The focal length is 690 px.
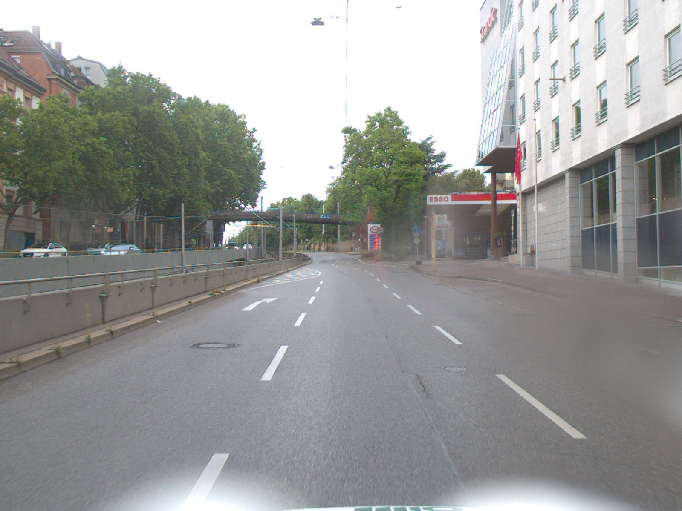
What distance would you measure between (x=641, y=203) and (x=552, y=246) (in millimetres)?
10917

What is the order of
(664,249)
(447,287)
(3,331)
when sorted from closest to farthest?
1. (3,331)
2. (664,249)
3. (447,287)

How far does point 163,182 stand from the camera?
76228 millimetres

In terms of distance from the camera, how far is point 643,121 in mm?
25263

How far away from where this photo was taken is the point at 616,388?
7.81m

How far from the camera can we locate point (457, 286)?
30286mm

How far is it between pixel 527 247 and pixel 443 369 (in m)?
35.6

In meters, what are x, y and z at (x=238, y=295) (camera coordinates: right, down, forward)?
(-3.50, 1.32, 23.83)

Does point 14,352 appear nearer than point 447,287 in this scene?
Yes

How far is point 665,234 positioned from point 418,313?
1234 cm

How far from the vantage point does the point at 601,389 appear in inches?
311

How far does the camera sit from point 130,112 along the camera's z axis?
7491cm

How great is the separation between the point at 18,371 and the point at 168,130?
238ft

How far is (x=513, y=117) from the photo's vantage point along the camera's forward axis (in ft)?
149

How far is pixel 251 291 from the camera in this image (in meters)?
26.0

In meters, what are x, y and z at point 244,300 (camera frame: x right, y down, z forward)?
(-2.97, 1.32, 21.40)

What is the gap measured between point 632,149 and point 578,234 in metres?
7.02

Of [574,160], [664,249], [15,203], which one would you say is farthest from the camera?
[15,203]

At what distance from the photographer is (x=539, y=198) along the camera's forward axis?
40.6 meters

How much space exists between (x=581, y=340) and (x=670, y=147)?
1522 cm

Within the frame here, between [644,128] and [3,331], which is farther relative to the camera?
[644,128]

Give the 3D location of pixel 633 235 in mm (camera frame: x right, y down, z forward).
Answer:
(11538, -747, 26659)

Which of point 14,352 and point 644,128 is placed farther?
point 644,128
